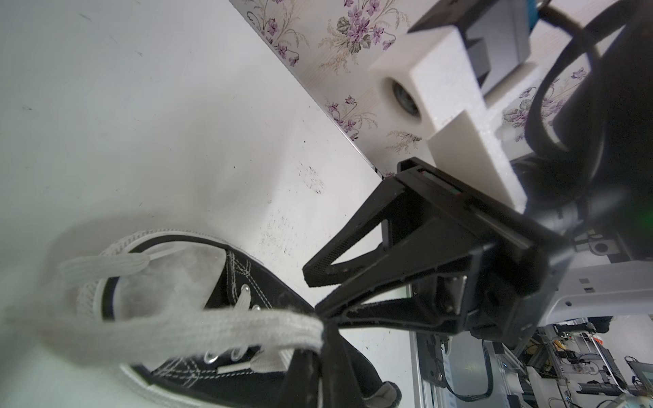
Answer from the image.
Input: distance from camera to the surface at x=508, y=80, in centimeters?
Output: 8.7 centimeters
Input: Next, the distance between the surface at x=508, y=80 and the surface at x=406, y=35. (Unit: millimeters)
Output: 43 millimeters
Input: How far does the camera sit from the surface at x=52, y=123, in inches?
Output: 5.5 inches
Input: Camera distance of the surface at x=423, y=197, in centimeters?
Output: 13.3 centimeters
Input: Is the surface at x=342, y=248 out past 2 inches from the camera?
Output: yes
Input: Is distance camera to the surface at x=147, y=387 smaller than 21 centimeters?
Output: yes
